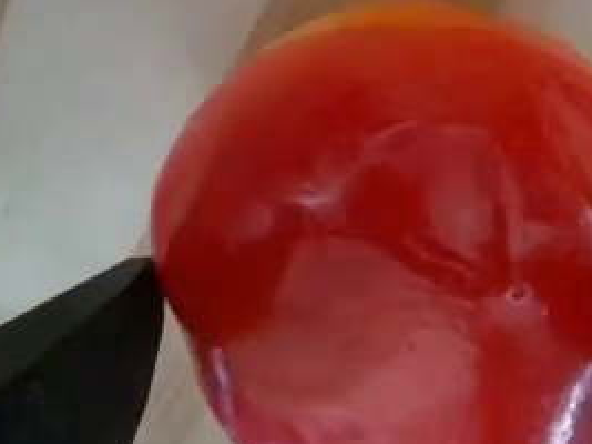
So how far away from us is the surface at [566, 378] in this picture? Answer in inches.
3.6
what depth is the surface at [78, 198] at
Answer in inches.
5.9
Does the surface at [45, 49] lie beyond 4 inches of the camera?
yes
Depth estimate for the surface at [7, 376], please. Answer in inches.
2.8
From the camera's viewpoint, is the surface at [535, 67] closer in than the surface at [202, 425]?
yes
